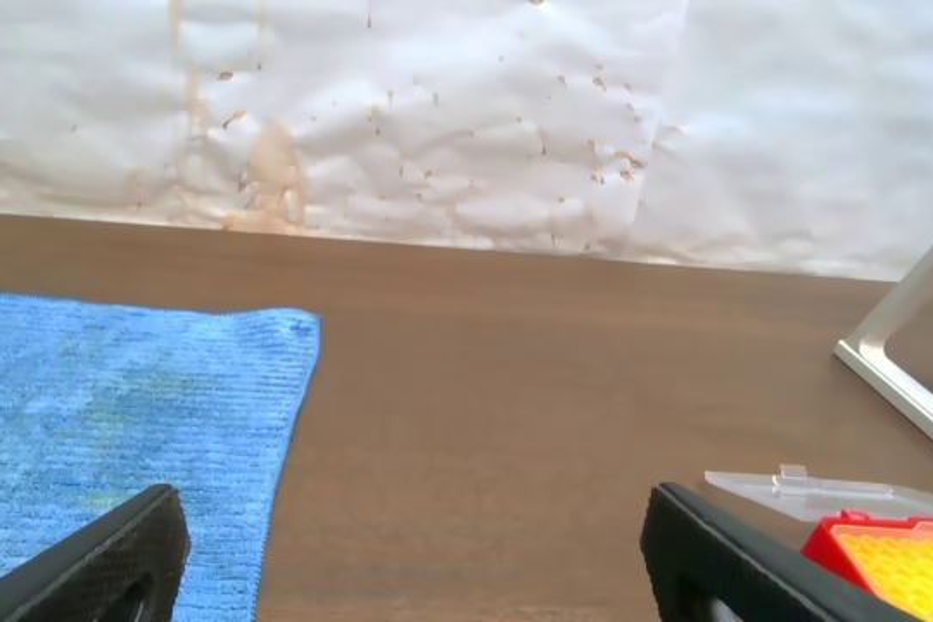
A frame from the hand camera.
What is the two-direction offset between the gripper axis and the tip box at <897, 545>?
0.20 metres to the right; 0.12 metres down
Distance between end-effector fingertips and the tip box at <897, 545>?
0.26 metres
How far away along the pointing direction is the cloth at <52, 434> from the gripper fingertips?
0.18 metres
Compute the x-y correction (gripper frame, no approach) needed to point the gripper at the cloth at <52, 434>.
0.22 metres to the left; 0.14 metres down
